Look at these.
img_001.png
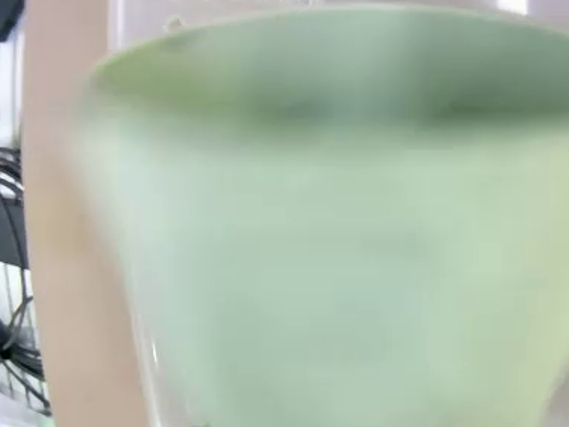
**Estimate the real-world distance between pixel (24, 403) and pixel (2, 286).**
Approx. 14 centimetres

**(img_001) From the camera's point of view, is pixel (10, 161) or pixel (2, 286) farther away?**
Pixel (2, 286)

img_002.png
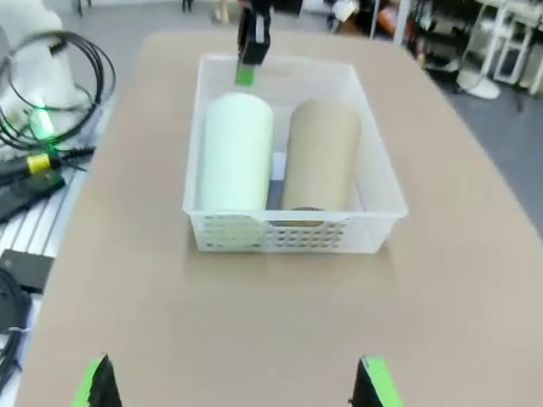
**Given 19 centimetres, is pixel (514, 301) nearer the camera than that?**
Nope

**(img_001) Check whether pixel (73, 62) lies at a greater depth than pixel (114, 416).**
Nope

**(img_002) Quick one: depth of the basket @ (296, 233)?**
Approx. 43 centimetres

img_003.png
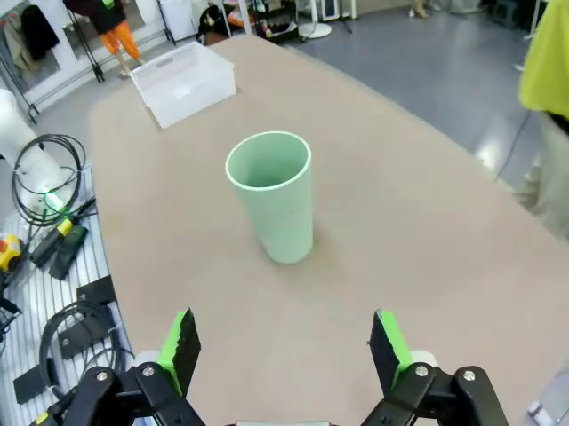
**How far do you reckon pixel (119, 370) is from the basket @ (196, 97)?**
Approx. 57 centimetres

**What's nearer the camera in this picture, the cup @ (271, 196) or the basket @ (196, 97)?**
The cup

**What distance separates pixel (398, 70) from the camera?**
Approx. 231 centimetres

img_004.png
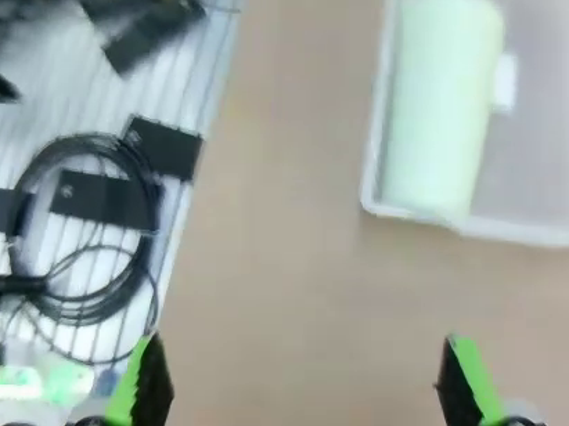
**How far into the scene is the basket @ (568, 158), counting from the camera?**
Approx. 39 centimetres

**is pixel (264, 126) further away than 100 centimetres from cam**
Nope

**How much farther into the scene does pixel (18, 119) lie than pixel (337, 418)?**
Approx. 29 centimetres

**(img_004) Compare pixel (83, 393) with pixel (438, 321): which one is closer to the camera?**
Pixel (438, 321)

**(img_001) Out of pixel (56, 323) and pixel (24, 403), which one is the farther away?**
Pixel (24, 403)

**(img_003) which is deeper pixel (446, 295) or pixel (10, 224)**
Pixel (10, 224)

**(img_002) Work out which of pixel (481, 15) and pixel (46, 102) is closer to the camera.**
Pixel (46, 102)

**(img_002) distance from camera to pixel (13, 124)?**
Approx. 77 centimetres

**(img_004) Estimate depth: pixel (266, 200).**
Approx. 42 centimetres

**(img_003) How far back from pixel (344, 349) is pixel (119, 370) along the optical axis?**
Approx. 15 centimetres

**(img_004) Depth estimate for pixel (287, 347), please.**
Approx. 38 centimetres

